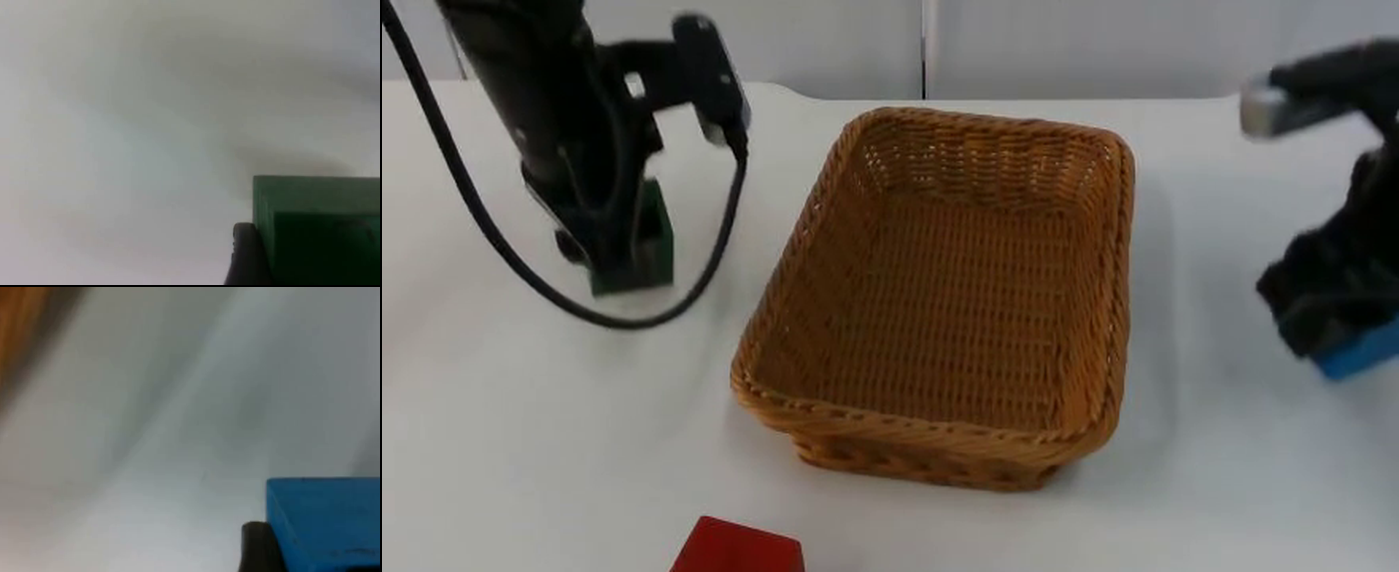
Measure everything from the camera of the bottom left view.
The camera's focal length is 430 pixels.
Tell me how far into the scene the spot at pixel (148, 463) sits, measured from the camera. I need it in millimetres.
179
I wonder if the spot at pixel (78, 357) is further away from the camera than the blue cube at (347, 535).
Yes.
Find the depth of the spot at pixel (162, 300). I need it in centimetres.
17.1
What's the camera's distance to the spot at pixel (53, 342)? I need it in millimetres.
174
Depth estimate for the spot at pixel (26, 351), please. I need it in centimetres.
17.4
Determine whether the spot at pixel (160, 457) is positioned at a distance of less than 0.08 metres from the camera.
No.
